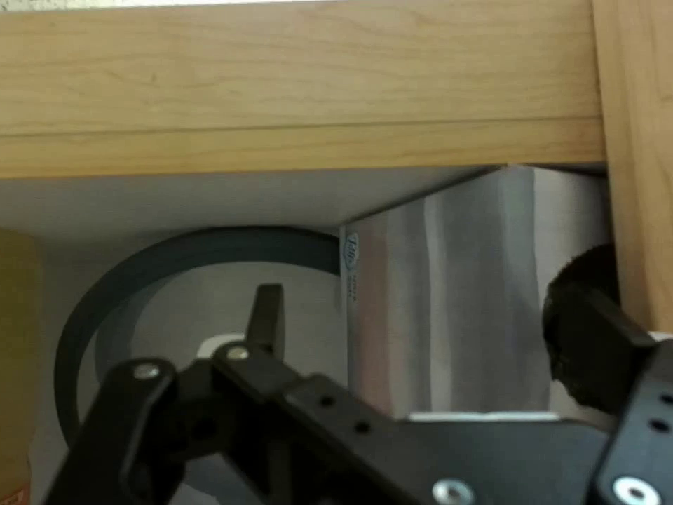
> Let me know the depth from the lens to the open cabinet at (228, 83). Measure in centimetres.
Roughly 18.7 cm
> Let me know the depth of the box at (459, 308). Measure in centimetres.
Roughly 19.5 cm
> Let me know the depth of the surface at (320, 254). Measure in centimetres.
Roughly 29.6 cm
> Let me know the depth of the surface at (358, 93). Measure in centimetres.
Roughly 18.5 cm
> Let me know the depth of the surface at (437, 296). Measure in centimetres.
Roughly 20.5 cm
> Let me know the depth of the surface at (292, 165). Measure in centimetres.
Roughly 18.1 cm
